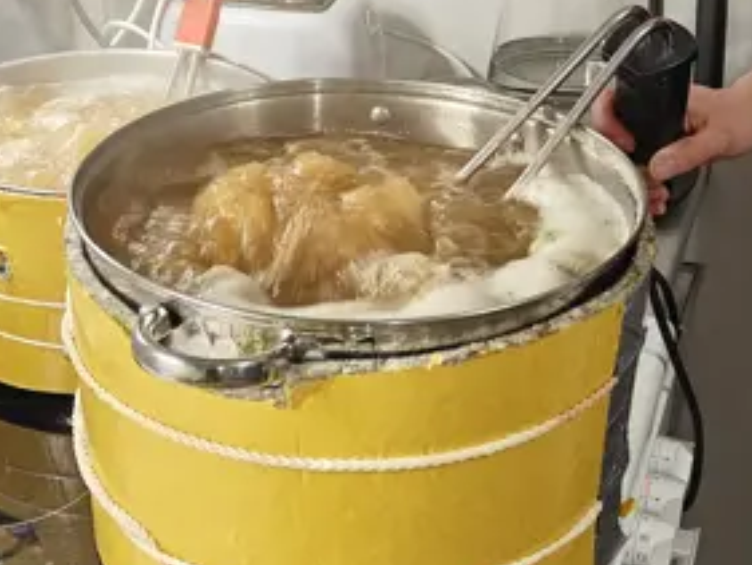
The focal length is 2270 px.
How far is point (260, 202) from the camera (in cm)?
156.9
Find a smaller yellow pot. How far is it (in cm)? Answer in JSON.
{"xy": [9, 226], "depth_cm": 173.4}
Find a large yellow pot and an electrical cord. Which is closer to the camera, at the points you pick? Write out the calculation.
Large yellow pot: pixel (335, 520), depth ≈ 145.8 cm
Electrical cord: pixel (683, 376), depth ≈ 182.5 cm
Comparison: 145.8 < 182.5
Answer: large yellow pot
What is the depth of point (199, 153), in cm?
166.1
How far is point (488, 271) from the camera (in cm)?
152.6
